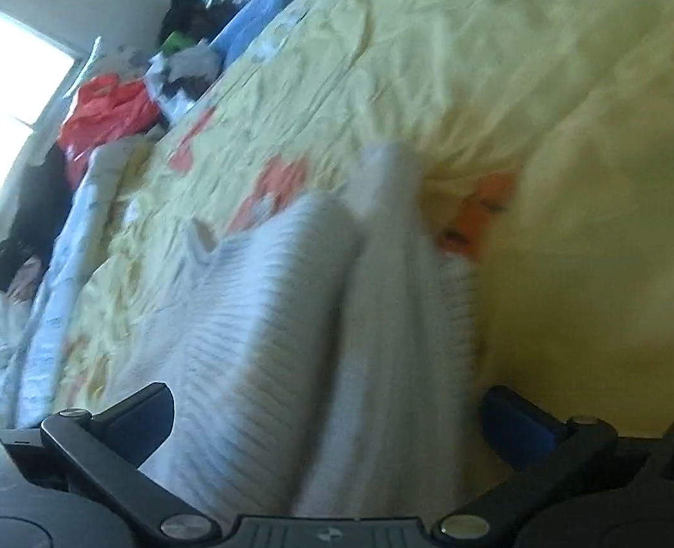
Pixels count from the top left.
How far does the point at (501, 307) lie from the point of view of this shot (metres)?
0.15 metres
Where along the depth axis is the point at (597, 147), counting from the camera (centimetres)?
14 centimetres
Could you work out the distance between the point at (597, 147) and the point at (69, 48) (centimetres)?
279 centimetres
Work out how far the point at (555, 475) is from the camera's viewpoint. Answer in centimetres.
7 centimetres
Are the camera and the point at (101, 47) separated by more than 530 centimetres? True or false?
false
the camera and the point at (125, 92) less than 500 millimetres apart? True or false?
false
